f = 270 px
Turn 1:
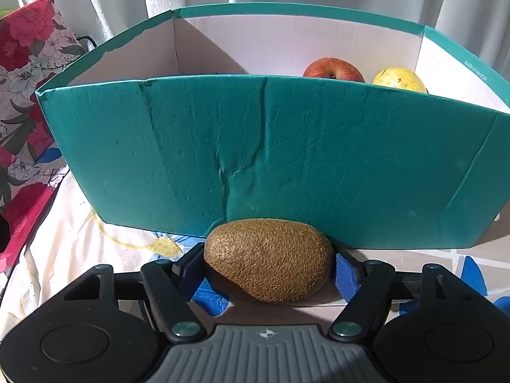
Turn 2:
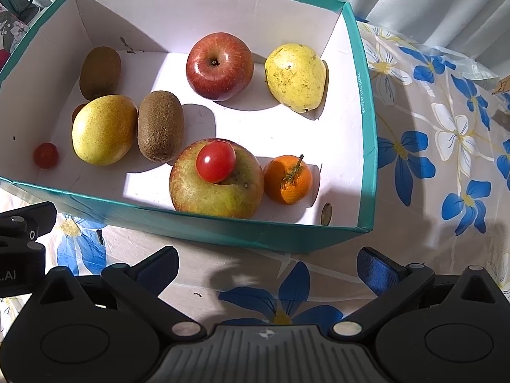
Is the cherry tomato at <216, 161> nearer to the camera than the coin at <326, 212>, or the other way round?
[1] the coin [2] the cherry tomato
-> [2] the cherry tomato
